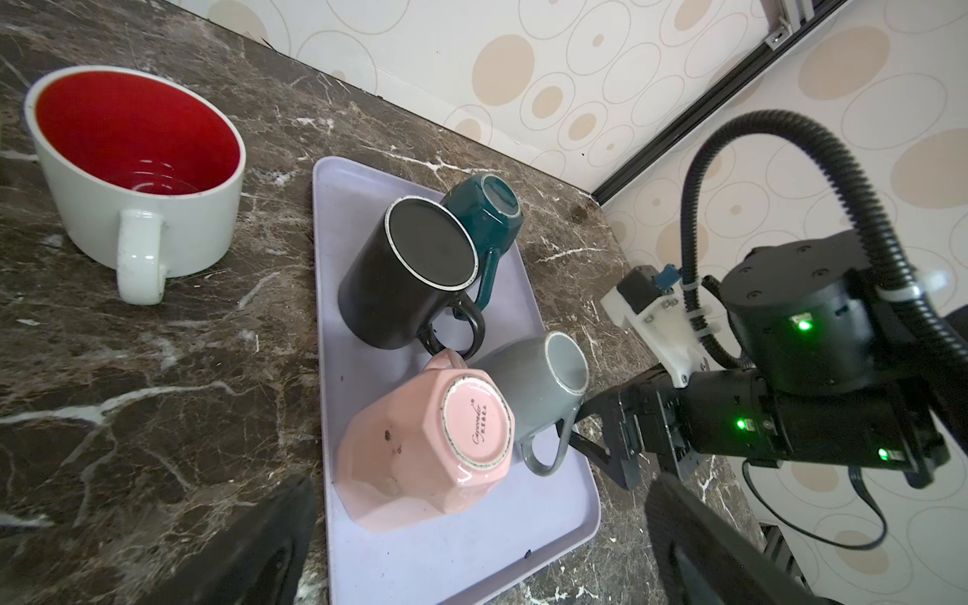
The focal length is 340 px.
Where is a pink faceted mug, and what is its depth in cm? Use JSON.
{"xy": [425, 448], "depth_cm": 16.7}
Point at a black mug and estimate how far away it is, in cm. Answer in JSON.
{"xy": [408, 278], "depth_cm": 22.7}
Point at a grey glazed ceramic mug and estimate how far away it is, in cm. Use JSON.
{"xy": [536, 368], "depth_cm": 26.1}
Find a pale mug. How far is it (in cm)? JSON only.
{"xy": [139, 147], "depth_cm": 21.7}
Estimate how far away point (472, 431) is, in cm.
18.2
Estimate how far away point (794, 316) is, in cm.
16.4
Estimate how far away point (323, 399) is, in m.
0.238
